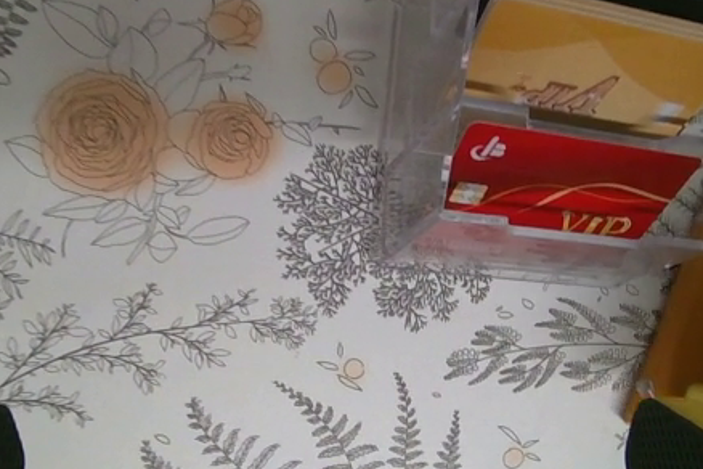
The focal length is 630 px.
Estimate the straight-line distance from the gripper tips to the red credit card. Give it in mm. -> 131 millimetres.
